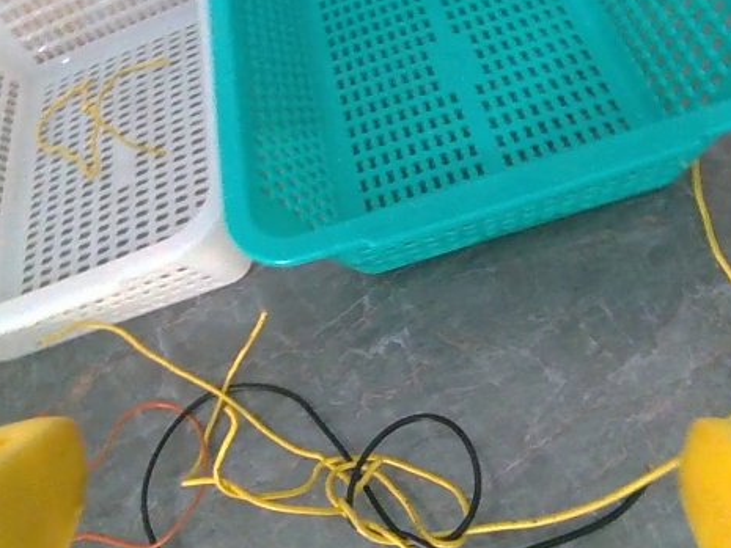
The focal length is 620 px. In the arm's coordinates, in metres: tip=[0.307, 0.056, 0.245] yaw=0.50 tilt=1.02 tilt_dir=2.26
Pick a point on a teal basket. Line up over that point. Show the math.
Teal basket: pixel (502, 230)
Spot straight below the gripper: (535, 537)
Error right in the image ~ 0.003 m
Error up in the image ~ 0.150 m
Image right, in the arm's axes = (cos(yaw), sin(yaw)) = (cos(0.50), sin(0.50)) = (0.878, 0.479)
Image up, in the arm's axes = (-sin(yaw), cos(yaw)) = (-0.479, 0.878)
Move = error right * image right + error up * image up = 0.003 * (0.878, 0.479) + 0.150 * (-0.479, 0.878) = (-0.069, 0.133) m
Goal = tip + move = (0.307, 0.056) + (-0.069, 0.133) = (0.238, 0.189) m
Distance to move = sqrt((-0.069)**2 + 0.133**2) = 0.150 m
Lined up before moving (within 0.02 m)? 0.150 >= 0.02, so no
